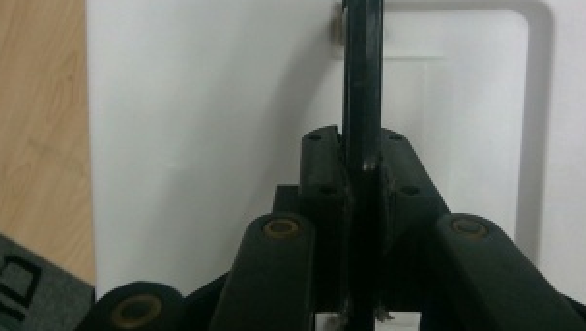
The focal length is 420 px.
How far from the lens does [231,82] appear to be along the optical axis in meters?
0.17

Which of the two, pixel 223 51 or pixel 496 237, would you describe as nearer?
pixel 496 237

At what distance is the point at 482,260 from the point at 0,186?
0.42m

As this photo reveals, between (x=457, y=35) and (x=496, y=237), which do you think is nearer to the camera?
(x=496, y=237)

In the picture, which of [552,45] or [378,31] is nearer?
[378,31]

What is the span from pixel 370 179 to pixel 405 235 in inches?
0.57

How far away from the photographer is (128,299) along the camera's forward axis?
2.46 inches

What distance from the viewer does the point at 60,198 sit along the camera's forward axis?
14.28 inches

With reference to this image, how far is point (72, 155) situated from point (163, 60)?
9.14 inches

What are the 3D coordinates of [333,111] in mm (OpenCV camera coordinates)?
(16, -21, 164)

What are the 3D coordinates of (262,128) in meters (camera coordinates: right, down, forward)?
(-0.012, -0.015, 0.170)

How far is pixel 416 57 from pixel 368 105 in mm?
87

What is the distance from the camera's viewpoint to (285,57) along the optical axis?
6.47 inches

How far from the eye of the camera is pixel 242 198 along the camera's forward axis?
0.17m

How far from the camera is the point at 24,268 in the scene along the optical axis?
128.8cm

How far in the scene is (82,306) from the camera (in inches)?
48.96

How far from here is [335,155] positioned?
0.316 ft
